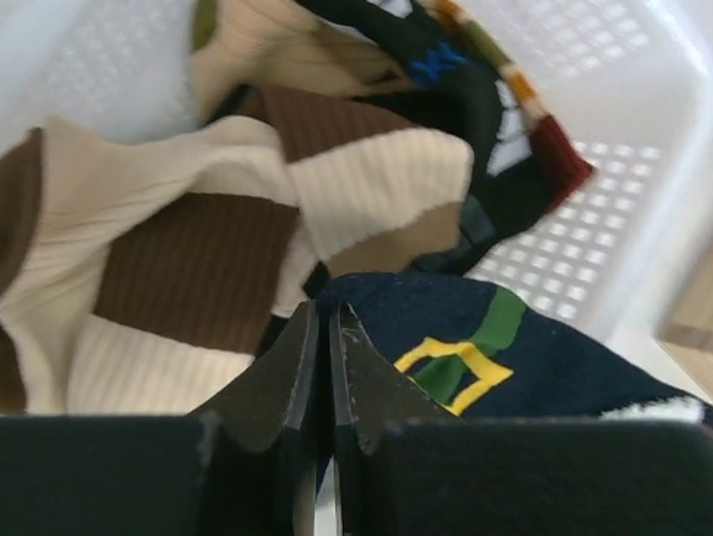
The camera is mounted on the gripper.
Estimate the distance from the camera to the point at (85, 324).
Answer:
Around 23.0 centimetres
Find the real distance, not the image one, between the pinched sock at (519, 360) and the point at (47, 296).
Answer:
Around 18.1 centimetres
Give me the depth of the pinched sock at (519, 360).
Answer:
Around 19.6 centimetres
Straight-line distance, the point at (63, 0) to the point at (314, 155)?
Answer:
Around 10.1 centimetres
